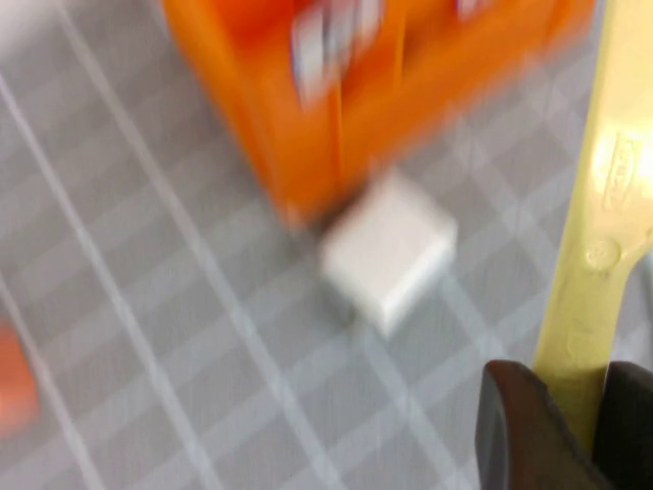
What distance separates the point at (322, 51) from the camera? 0.226 m
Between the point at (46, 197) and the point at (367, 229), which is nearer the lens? The point at (367, 229)
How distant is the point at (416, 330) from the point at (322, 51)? 0.155 m
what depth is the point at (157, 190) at 0.351 m
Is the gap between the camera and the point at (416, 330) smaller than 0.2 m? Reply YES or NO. NO
